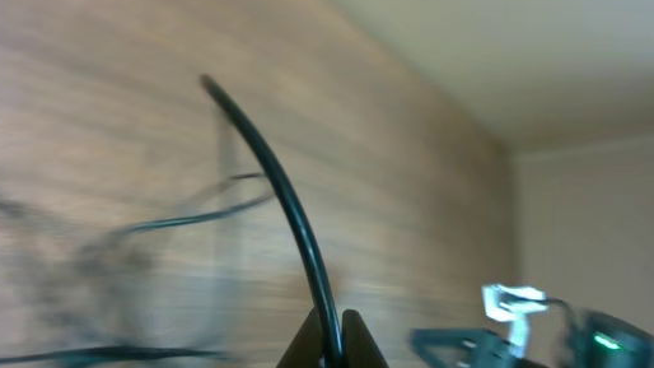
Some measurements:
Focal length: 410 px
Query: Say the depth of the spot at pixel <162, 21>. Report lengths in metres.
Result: About 0.39 m
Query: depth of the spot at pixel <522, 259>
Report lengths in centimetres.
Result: About 101 cm
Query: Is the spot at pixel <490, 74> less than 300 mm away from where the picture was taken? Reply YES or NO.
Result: NO
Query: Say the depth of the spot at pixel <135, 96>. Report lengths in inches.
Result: About 14 in
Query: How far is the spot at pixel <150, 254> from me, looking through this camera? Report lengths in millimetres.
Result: About 350 mm
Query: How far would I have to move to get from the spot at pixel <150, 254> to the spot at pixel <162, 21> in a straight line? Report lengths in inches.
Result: About 8 in
